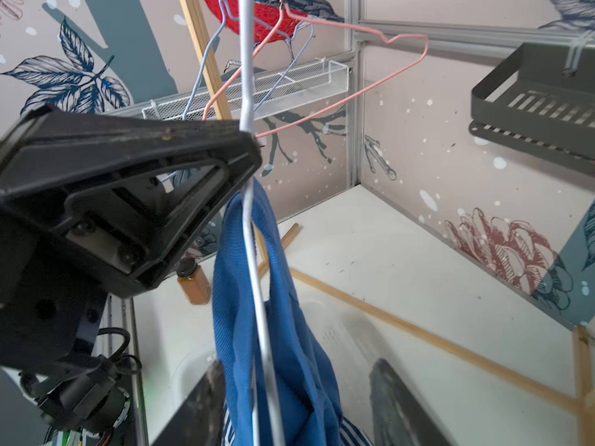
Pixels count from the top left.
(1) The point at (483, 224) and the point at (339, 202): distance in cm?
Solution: Close to 37.1 centimeters.
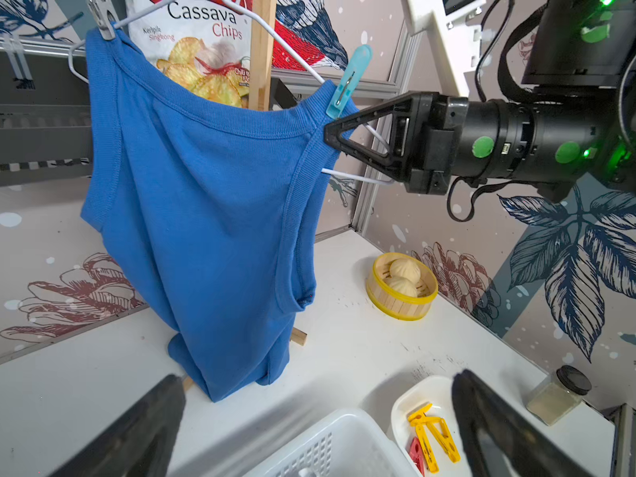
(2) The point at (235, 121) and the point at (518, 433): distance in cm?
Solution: Close to 26.4 centimeters.
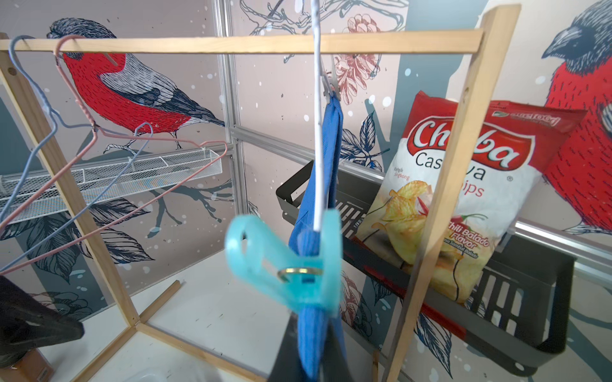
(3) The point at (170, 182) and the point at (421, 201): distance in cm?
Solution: Close to 61.5 centimeters.
